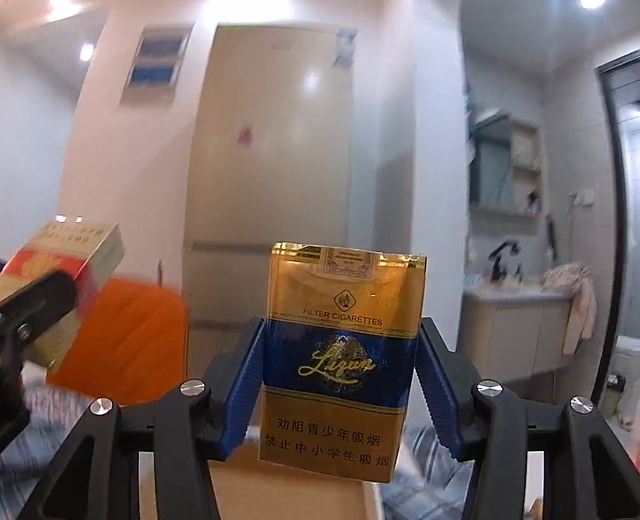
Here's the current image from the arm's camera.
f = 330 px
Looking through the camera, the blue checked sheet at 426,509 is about twenty-two centimetres away.
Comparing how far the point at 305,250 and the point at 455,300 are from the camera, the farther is the point at 455,300.
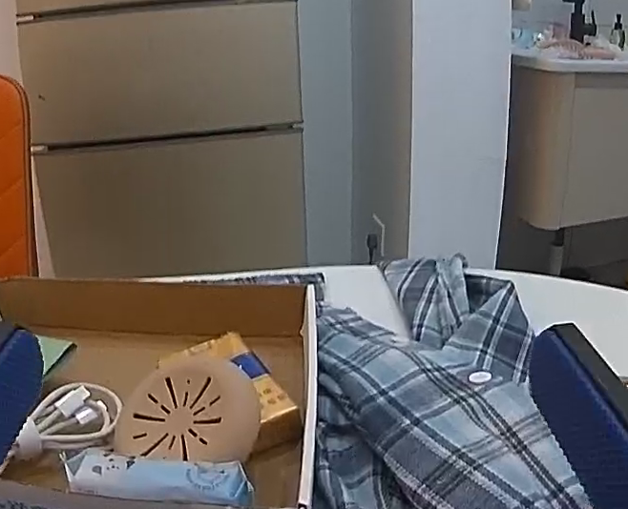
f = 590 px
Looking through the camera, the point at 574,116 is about one hundred twenty-six centimetres away.
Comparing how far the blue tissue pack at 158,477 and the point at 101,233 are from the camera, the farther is the point at 101,233.
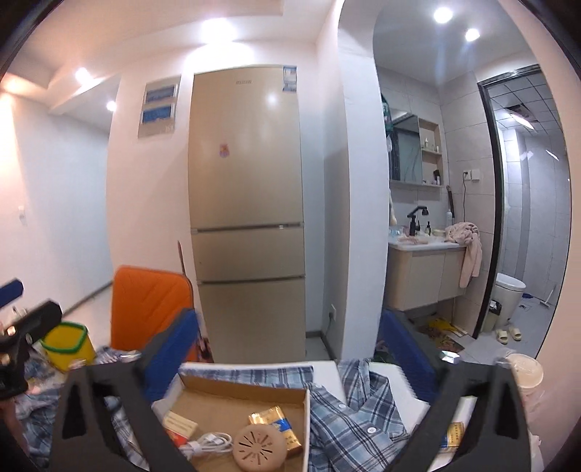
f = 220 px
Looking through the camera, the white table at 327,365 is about forty-two centimetres away.
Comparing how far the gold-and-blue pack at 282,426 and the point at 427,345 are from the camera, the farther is the gold-and-blue pack at 282,426.
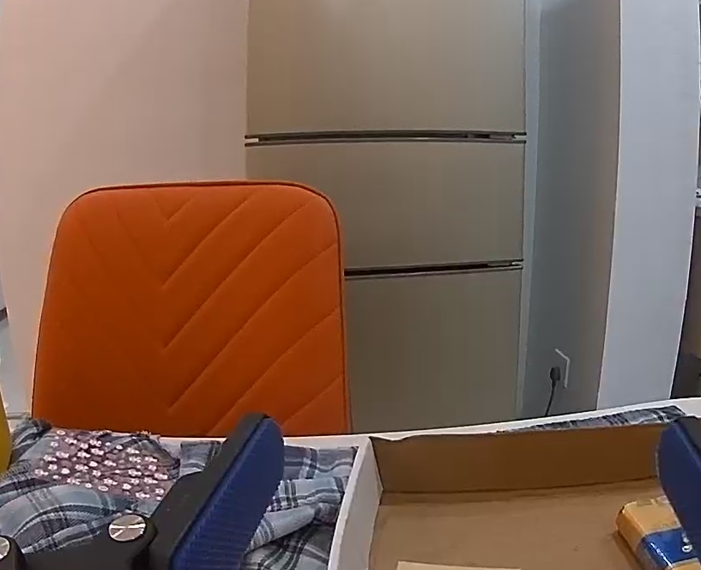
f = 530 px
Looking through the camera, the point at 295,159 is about ninety-one centimetres away.
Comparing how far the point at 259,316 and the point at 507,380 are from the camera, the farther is the point at 507,380.
